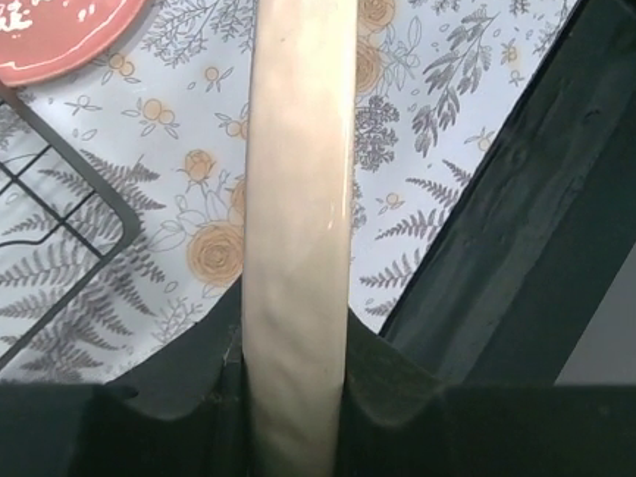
(1) In this picture, how far from the camera is the spot at <115, 291> (meters)?
Solution: Roughly 0.350 metres
(2) How far into the scene is the spot at <221, 162>, counting from the camera (meters)?
Solution: Roughly 0.357 metres
(3) Estimate how far from the lens the spot at <16, 372> is. I need it in meters.
Solution: Roughly 0.341 metres
(4) What is the depth separation between the spot at <315, 388> and the spot at <103, 5>, the farther of the two (meters)?
Solution: Roughly 0.249 metres
(5) Estimate depth: the spot at <312, 411>. I need it in meters.
Solution: Roughly 0.084 metres
(6) If I'm looking through this camera, how far away is the spot at <127, 222> (meters)?
Solution: Roughly 0.308 metres
